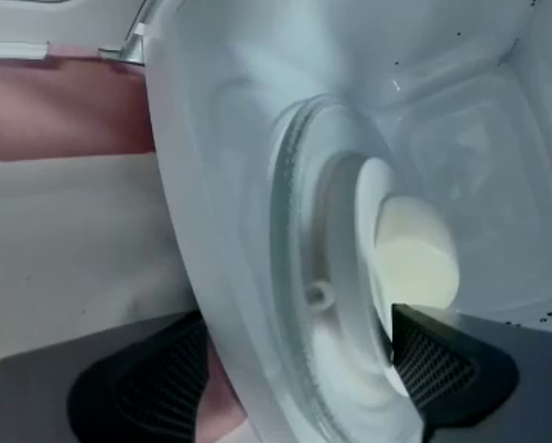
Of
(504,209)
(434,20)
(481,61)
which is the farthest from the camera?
(504,209)

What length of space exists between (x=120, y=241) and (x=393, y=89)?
257 millimetres

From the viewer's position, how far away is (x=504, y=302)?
189mm

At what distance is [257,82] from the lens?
0.311 feet

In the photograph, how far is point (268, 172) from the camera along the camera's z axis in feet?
0.287

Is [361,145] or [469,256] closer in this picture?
[361,145]

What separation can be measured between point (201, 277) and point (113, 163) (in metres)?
0.063

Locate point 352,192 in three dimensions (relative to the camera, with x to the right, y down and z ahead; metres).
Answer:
(0.037, -0.014, 0.107)

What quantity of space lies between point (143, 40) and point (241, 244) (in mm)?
93

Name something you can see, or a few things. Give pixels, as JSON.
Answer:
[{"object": "glass turntable", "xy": [304, 256]}]

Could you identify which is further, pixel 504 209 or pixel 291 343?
pixel 504 209

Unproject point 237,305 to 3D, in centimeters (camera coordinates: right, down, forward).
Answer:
(-1.2, 2.5, 6.9)

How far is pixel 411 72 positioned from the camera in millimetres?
173

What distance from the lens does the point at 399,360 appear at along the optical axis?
78 millimetres

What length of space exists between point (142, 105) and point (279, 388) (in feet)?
0.438

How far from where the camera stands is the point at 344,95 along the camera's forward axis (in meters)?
0.169

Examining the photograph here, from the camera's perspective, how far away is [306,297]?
0.086 meters

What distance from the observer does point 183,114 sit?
0.067 metres
